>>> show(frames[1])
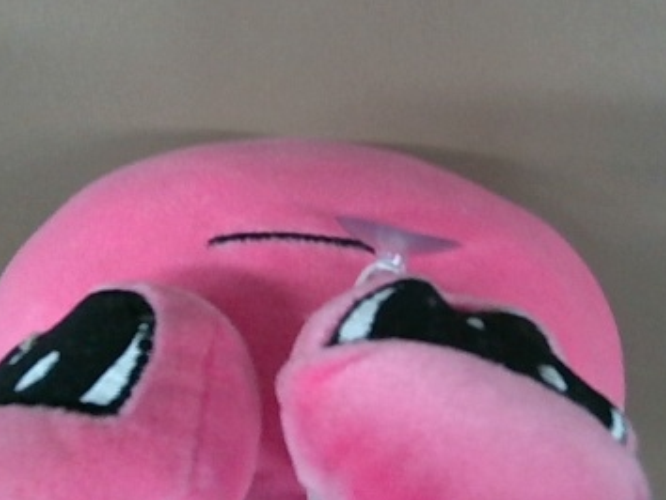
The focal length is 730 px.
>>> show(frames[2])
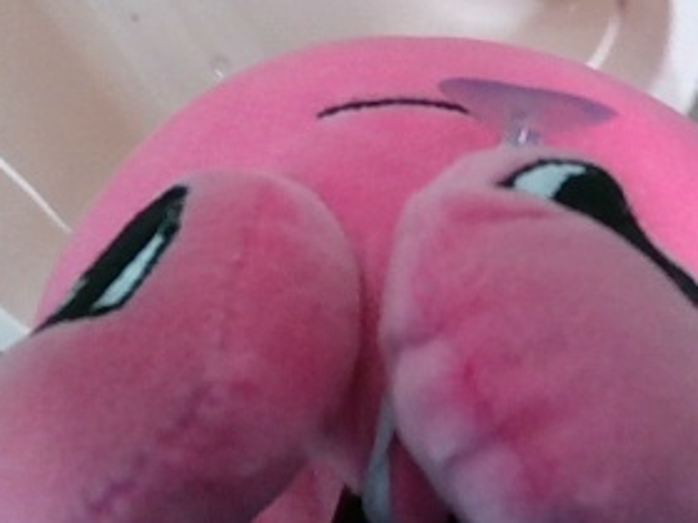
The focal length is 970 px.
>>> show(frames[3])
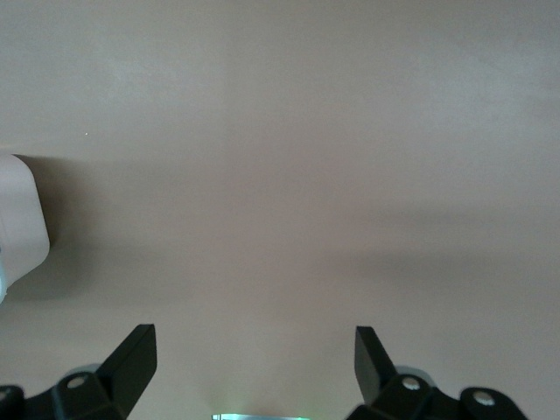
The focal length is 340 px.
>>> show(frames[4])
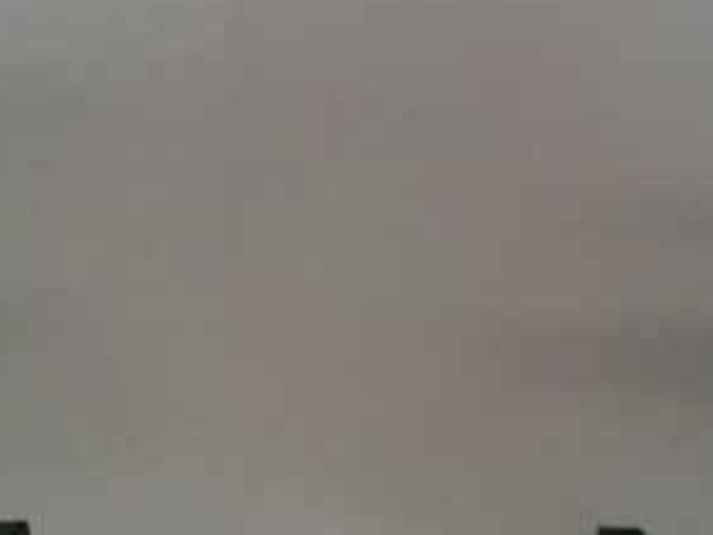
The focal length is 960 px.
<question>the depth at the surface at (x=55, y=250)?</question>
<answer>58.1 cm</answer>
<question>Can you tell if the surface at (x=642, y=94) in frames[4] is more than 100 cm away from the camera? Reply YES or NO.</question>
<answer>NO</answer>
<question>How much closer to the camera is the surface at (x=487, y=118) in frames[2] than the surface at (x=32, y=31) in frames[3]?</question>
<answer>33.2 cm</answer>
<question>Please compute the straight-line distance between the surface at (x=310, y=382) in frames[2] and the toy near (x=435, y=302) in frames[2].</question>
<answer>1.7 cm</answer>
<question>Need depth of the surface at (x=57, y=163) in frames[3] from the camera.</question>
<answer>55.0 cm</answer>
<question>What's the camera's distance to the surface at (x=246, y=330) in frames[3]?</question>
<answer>62.1 cm</answer>
